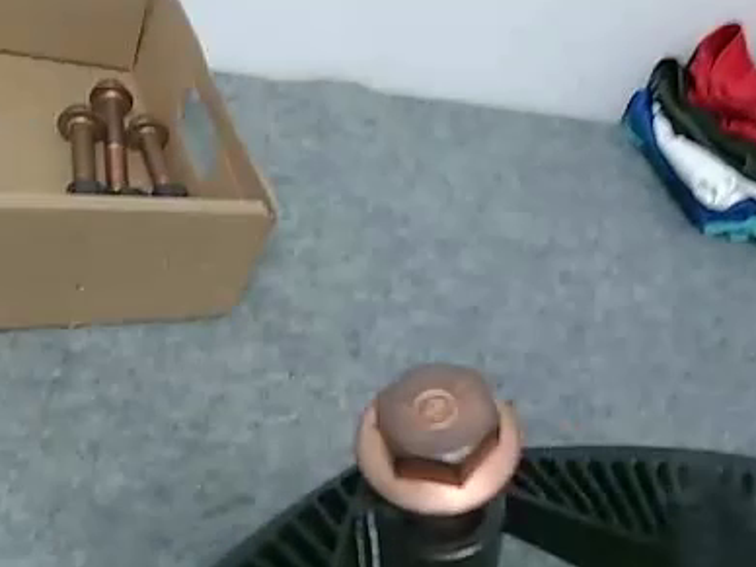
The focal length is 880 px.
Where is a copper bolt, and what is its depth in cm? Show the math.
Pixel: (437, 439)
Endpoints: (385, 390), (493, 498)
Size in the image = sqrt((493 - 385)^2 + (498 - 390)^2) = 153 px
Physical size: about 2.0 cm
Depth = focal length * physical size / size in the image = 880 * 2.0 / 153 = 11.5 cm
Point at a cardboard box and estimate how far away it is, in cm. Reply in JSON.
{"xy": [4, 16], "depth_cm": 42.7}
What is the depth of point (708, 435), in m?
0.505
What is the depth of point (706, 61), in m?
0.702
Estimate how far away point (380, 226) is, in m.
0.495
